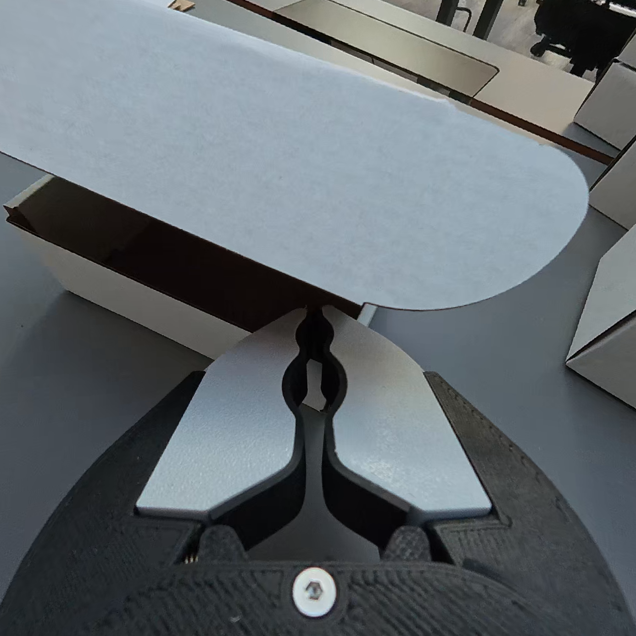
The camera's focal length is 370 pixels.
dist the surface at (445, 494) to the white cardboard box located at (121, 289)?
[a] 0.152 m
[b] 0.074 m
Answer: [a] 0.152 m
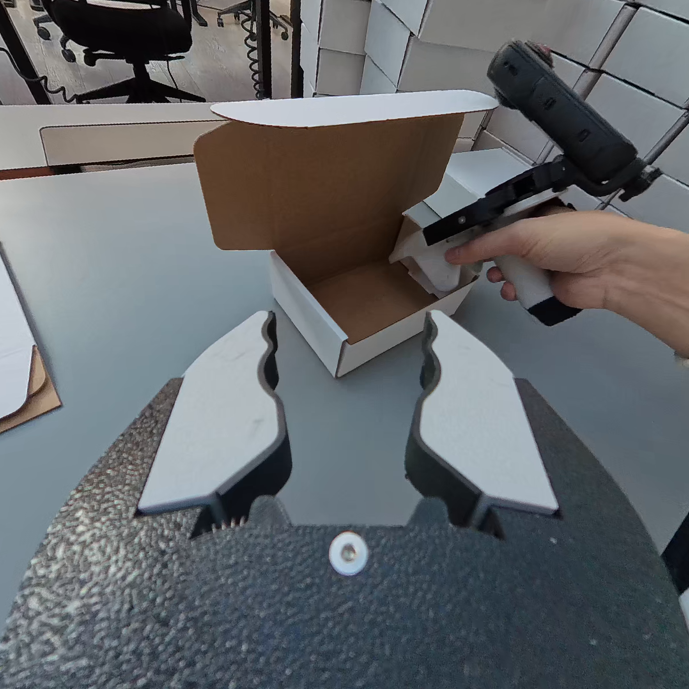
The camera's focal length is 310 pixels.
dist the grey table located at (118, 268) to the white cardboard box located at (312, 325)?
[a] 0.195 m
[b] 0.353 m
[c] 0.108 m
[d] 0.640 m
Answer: [a] 0.195 m
